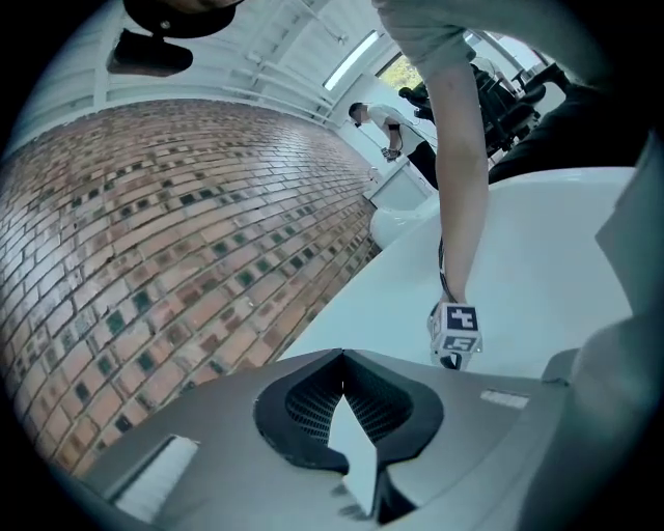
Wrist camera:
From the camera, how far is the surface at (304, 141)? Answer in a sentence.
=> The distance between the camera and the surface at (304, 141) comes out to 1.26 m.
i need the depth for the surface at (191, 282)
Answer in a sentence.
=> The estimated depth of the surface at (191, 282) from the camera is 0.34 m.
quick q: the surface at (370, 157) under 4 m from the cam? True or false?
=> True
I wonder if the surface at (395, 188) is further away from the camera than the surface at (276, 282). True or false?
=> True
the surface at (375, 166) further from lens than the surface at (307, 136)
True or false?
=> True
